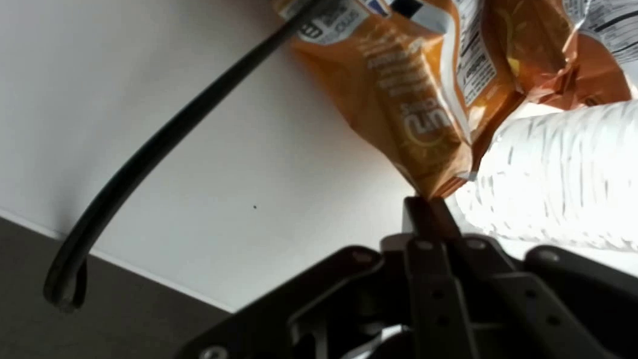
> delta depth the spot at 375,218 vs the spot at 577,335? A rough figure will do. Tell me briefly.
13cm behind.
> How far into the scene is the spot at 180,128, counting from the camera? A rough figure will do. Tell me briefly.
Close to 14cm.
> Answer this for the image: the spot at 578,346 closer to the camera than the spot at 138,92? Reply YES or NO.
YES.
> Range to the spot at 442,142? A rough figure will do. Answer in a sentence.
It's about 15cm away.
